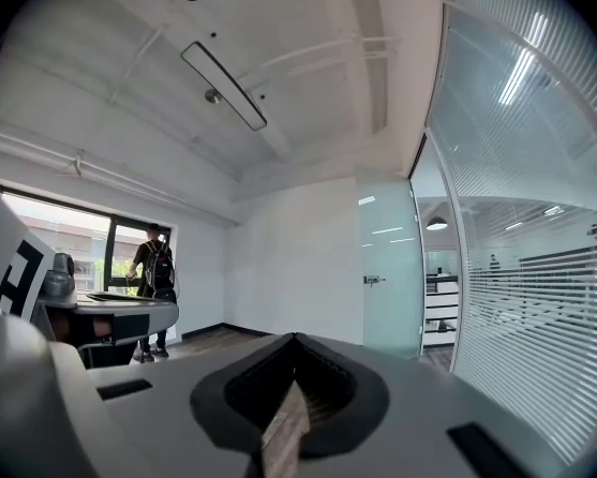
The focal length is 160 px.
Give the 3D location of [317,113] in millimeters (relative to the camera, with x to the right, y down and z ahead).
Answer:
(299, -1984, 2220)

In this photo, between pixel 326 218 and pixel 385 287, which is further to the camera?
pixel 326 218

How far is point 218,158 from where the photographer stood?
8.992 feet

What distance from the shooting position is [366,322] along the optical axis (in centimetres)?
140.5

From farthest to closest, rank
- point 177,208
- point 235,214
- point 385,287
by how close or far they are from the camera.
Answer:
point 235,214
point 177,208
point 385,287

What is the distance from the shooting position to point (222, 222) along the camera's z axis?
2.976m

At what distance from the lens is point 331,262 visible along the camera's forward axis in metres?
2.202

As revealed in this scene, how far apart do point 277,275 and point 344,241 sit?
3.758 ft

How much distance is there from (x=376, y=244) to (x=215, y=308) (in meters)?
2.784

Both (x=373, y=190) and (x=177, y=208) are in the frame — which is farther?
(x=177, y=208)

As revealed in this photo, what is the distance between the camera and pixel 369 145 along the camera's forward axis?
2.460 metres

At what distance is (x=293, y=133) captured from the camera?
261.5 centimetres

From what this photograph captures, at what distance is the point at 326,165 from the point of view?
2630 mm

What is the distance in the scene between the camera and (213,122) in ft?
6.744

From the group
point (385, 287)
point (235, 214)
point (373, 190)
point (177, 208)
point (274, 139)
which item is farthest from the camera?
point (235, 214)

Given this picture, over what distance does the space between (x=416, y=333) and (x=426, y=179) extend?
6.422ft

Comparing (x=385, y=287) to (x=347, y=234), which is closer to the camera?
(x=385, y=287)

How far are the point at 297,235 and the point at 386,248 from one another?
4.262 feet

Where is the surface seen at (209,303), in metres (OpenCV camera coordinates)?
(-1.558, 1.111, 2.482)

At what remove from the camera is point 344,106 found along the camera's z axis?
2.086m

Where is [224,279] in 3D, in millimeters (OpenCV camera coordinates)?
(-1408, 749, 2858)

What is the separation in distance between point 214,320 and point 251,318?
0.729 m

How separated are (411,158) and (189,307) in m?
3.711
